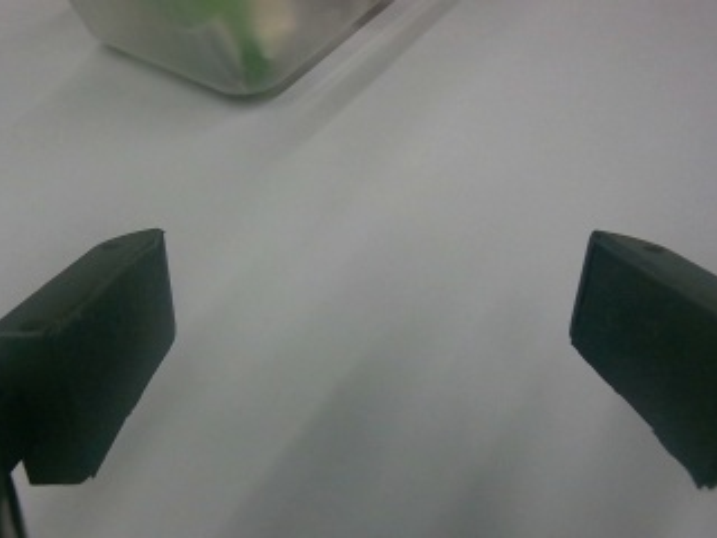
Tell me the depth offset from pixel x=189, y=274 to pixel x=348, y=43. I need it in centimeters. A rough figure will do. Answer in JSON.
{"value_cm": 8}
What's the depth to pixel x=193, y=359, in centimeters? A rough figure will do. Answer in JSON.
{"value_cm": 14}
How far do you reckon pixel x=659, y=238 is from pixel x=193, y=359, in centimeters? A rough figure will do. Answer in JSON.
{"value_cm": 15}
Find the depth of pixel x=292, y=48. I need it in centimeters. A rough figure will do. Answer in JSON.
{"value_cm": 21}
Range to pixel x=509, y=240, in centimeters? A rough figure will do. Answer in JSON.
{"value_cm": 16}
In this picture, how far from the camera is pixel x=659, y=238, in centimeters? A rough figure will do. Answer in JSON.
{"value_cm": 16}
